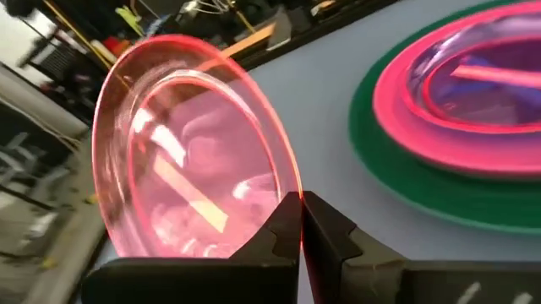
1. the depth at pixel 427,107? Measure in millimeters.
Somewhere near 242 mm.
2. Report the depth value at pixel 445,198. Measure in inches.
7.7 in, roughly.
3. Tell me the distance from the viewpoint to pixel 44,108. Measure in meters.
Somewhere near 3.679 m.
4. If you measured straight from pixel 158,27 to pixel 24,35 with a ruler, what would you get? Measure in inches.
Approximately 88.1 in.
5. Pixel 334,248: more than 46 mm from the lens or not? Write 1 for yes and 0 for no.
1
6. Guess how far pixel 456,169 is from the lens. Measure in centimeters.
Its depth is about 19.0 cm.
